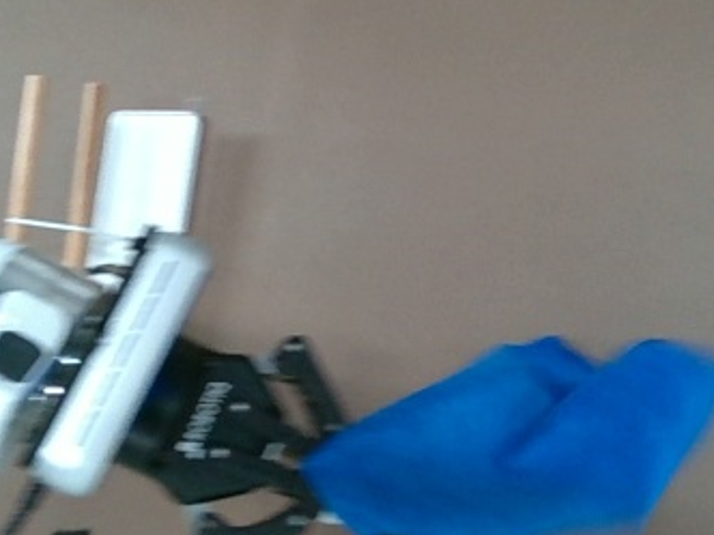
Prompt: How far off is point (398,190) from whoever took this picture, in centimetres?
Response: 66.1 centimetres.

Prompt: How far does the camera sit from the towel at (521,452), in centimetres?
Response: Around 41.8 centimetres.

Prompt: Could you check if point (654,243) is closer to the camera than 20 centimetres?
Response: No.

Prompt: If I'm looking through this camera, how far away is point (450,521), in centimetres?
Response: 39.9 centimetres, roughly.

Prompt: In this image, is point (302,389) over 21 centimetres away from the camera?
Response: Yes.

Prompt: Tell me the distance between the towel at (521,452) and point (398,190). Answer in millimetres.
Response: approx 291 millimetres

